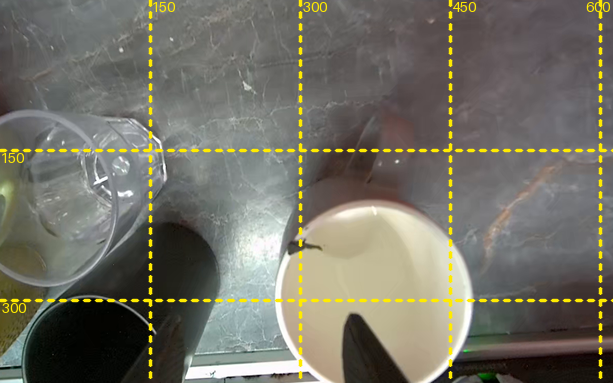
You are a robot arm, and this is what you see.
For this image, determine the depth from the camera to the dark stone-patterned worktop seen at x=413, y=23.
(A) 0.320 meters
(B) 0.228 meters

(B)

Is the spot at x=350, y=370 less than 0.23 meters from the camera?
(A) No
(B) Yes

(B)

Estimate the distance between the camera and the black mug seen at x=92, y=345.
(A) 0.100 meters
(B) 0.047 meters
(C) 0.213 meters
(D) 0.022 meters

(C)

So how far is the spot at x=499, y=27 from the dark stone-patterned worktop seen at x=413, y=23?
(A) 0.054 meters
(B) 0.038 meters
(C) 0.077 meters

(A)

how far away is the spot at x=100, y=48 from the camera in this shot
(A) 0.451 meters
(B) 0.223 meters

(B)

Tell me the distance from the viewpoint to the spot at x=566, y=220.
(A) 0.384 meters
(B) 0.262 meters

(B)

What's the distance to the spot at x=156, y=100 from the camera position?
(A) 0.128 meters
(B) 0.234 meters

(B)

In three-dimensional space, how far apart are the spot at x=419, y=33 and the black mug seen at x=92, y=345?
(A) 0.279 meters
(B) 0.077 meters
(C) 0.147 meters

(A)

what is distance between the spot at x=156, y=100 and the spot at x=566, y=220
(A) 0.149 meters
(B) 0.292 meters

(B)

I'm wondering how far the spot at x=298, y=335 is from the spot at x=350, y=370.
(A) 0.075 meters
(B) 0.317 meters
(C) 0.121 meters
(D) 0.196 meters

(A)

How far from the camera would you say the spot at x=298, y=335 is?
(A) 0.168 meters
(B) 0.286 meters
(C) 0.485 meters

(A)

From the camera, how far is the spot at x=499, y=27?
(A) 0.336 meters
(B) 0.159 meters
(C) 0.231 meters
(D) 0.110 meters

(C)

